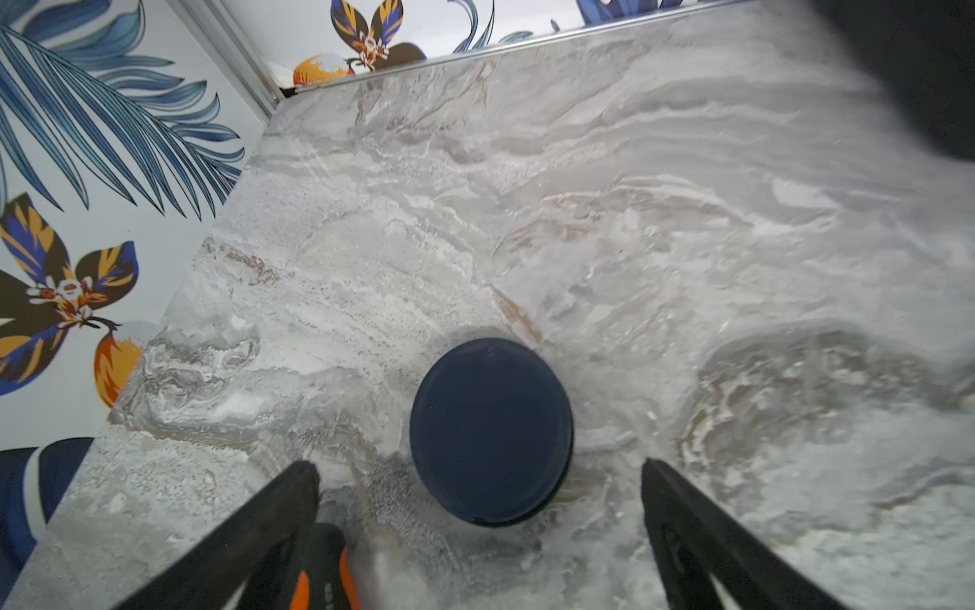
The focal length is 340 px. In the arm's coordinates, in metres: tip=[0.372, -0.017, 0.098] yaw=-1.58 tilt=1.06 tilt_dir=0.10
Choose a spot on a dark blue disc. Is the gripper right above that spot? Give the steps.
Dark blue disc: pixel (491, 430)
Spot straight below the gripper: (508, 498)
Gap right in the image ≈ -0.007 m
Gap up in the image ≈ 0.025 m
Image right, in the arm's axes = (cos(yaw), sin(yaw)) = (cos(-1.58), sin(-1.58)) = (-0.009, -1.000)
Image up, in the arm's axes = (-sin(yaw), cos(yaw)) = (1.000, -0.009)
Move = gap right × image right + gap up × image up = -0.007 × (-0.009, -1.000) + 0.025 × (1.000, -0.009) = (0.025, 0.007) m
Target = tip + move = (0.372, -0.017) + (0.025, 0.007) = (0.397, -0.010) m
Length of the move = √(0.025² + 0.007²) = 0.026 m
Lined up (within 0.02 m)? 0.026 ≥ 0.02, so no
